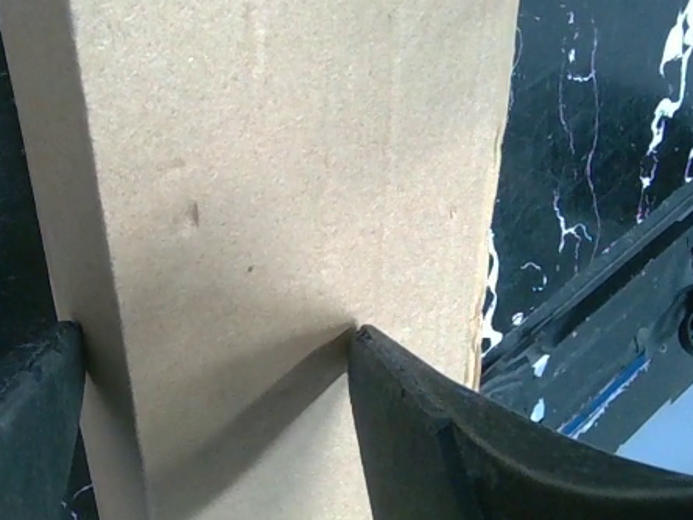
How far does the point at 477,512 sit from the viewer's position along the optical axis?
77 mm

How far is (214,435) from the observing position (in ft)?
0.430

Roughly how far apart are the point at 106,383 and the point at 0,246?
0.137ft

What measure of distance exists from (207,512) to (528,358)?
0.218 m

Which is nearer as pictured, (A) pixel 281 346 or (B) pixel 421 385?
(B) pixel 421 385

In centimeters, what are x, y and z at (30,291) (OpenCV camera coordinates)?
(-7.3, 0.8, 14.7)

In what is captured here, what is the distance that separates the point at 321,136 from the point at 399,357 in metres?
0.041

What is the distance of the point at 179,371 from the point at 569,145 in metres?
0.202

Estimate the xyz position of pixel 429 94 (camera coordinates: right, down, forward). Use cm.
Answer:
(1.5, -3.2, 13.5)

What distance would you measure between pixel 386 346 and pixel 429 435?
0.035 metres

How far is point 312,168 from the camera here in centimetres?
12.3

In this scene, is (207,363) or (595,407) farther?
(595,407)

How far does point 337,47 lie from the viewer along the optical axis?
11.7cm

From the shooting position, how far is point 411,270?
0.497ft

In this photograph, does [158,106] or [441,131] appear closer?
[158,106]

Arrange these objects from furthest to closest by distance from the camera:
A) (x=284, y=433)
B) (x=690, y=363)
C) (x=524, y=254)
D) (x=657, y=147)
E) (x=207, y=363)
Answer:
1. (x=690, y=363)
2. (x=657, y=147)
3. (x=524, y=254)
4. (x=284, y=433)
5. (x=207, y=363)

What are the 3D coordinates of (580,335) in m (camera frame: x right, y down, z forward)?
(0.110, 0.037, 0.350)

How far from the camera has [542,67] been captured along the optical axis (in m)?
0.245

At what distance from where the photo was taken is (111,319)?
112 millimetres

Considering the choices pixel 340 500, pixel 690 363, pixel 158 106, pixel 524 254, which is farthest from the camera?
pixel 690 363

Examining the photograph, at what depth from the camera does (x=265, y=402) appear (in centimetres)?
13.7

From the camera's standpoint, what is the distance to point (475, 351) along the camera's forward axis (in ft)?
0.596

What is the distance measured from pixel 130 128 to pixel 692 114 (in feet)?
0.987
